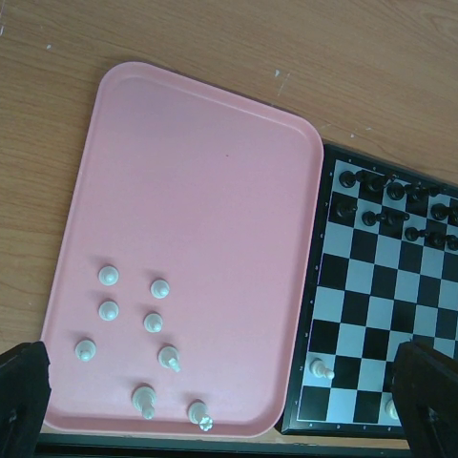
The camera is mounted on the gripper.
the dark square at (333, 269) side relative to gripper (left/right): Right
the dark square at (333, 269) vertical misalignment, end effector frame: 11.8 cm down
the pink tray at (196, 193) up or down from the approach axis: Down
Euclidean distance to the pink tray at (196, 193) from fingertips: 25.3 cm
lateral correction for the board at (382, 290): 16.8 cm to the right
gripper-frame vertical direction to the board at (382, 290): Down
